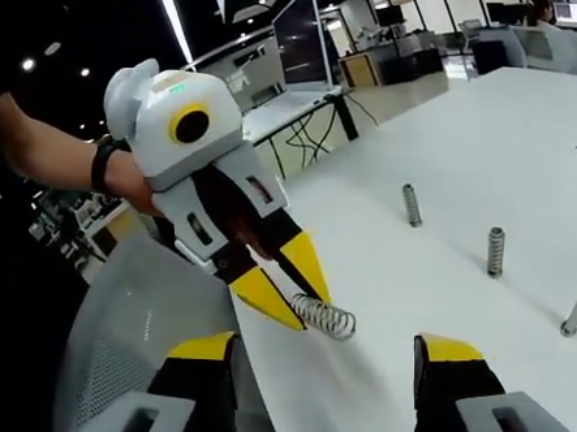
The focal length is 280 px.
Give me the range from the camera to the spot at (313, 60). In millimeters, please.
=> 544 millimeters
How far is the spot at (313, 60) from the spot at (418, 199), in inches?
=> 15.5 inches
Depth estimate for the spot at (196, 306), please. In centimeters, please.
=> 36.1 centimeters
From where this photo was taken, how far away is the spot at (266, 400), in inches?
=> 9.0 inches
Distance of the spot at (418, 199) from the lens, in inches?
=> 14.4 inches
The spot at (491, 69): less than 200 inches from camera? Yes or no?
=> yes
